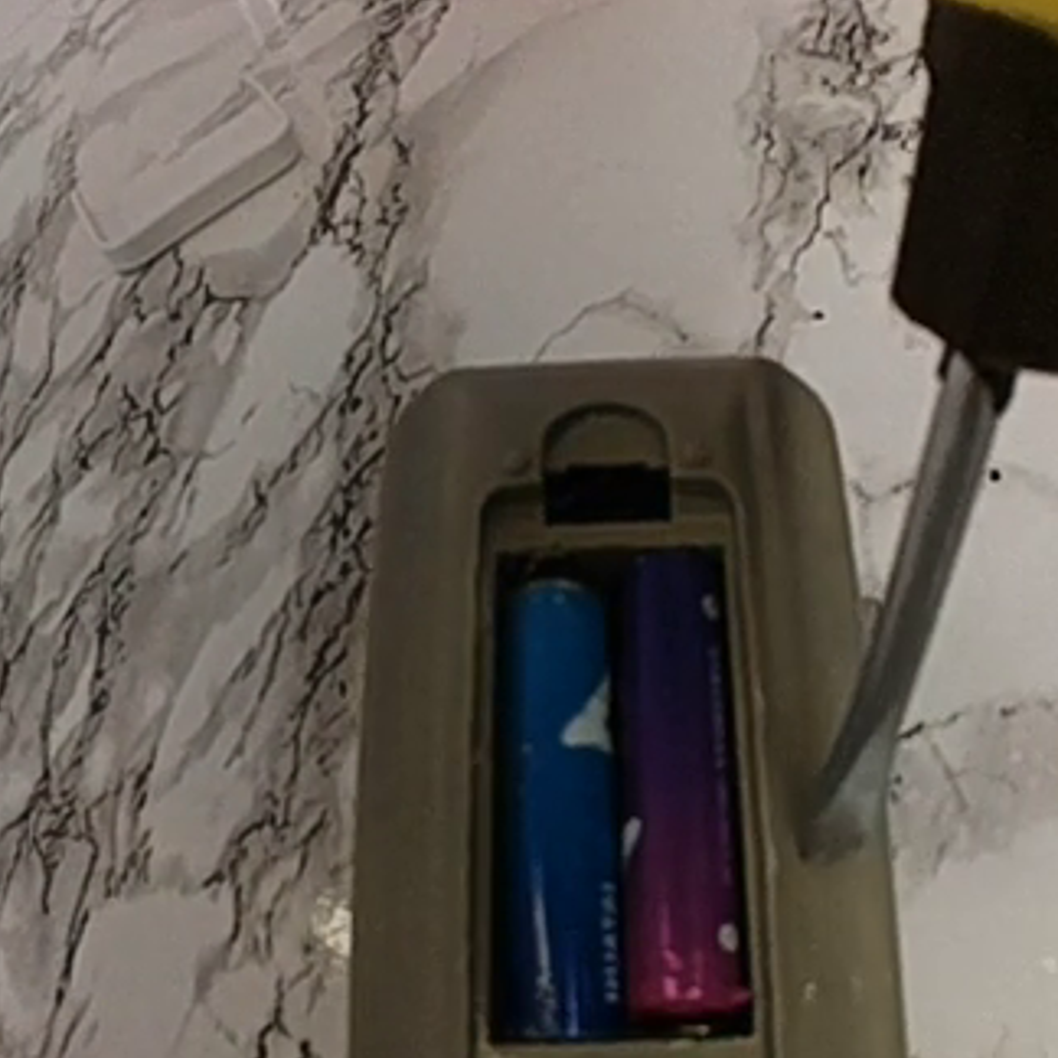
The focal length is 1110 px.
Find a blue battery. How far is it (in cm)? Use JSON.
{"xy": [556, 853], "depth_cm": 9.1}
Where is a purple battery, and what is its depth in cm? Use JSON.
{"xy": [687, 971], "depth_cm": 8.6}
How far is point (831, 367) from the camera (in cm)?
18.4
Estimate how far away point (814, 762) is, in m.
0.093
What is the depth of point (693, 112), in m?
0.218
